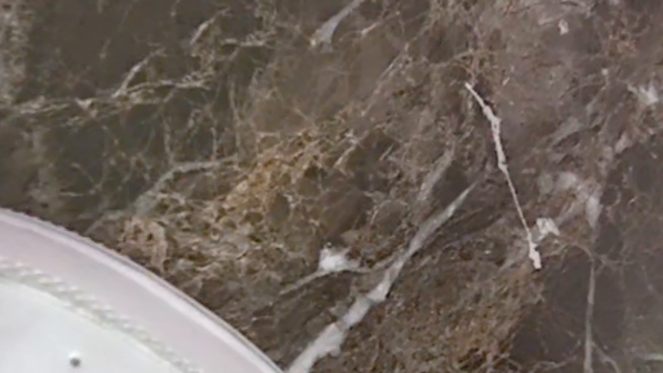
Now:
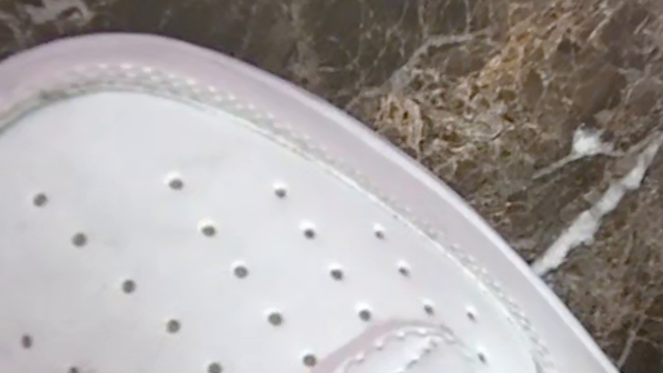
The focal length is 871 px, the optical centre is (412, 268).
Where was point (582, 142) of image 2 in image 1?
[328, 260]
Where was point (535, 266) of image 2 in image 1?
out of view
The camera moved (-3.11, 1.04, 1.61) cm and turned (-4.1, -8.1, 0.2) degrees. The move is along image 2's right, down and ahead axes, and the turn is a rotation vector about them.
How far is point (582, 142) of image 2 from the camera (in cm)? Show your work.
Match in image 1: (328, 260)
Lens distortion: small, but non-square pixels can throw off triangulation
Depth by eye ≈ 21.2 cm
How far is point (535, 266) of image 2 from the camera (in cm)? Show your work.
Match in image 1: out of view, so can't triangulate
Depth by eye ≈ 20.8 cm
